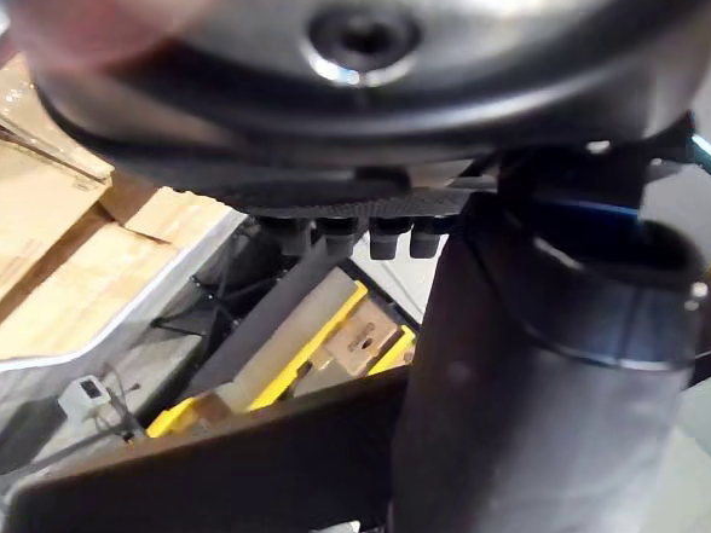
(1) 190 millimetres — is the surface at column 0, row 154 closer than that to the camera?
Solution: no
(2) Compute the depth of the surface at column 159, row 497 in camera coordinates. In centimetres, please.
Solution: 9.7 centimetres
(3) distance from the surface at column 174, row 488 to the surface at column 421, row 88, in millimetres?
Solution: 113 millimetres
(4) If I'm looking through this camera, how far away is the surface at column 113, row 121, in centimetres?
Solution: 5.3 centimetres
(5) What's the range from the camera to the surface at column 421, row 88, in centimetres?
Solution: 4.6 centimetres
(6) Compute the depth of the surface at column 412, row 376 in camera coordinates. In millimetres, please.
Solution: 71 millimetres
